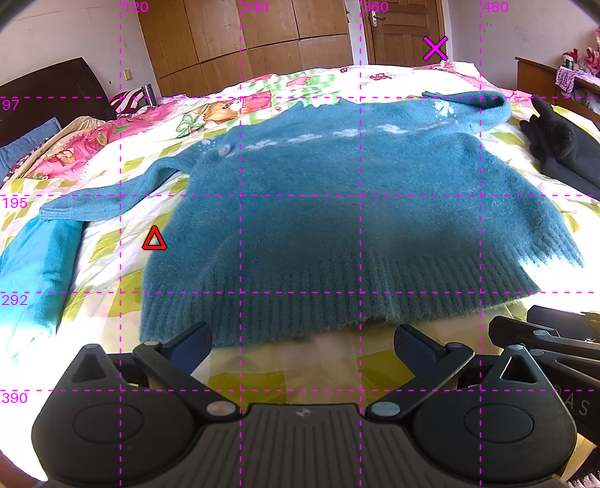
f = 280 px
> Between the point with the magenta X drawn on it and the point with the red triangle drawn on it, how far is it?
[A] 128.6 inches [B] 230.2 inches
A
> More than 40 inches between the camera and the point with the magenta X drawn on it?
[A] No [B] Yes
B
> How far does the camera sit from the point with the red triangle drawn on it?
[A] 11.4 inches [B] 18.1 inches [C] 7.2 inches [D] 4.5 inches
A
